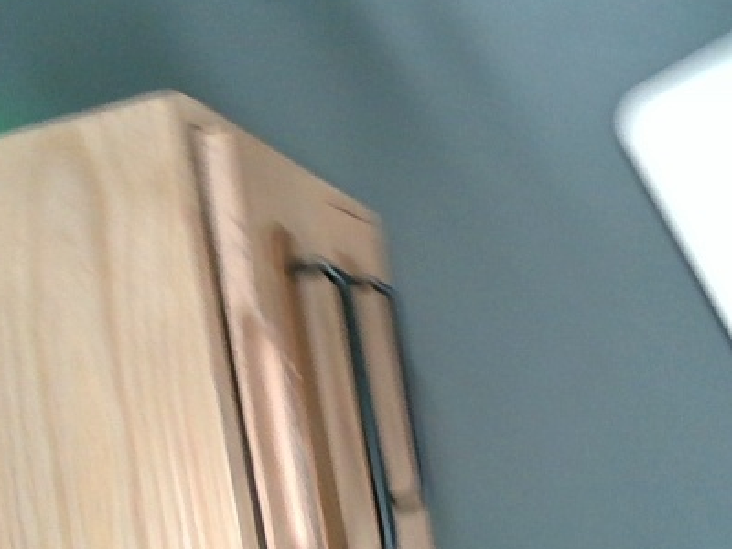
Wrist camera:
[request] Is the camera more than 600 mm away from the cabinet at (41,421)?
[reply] No.
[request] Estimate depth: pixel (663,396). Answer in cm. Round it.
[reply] 57 cm.
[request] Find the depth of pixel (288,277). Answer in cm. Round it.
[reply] 37 cm.
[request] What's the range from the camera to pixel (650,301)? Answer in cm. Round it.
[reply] 58 cm.
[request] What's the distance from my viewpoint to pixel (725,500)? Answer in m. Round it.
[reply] 0.55 m.
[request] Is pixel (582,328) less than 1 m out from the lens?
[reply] Yes.
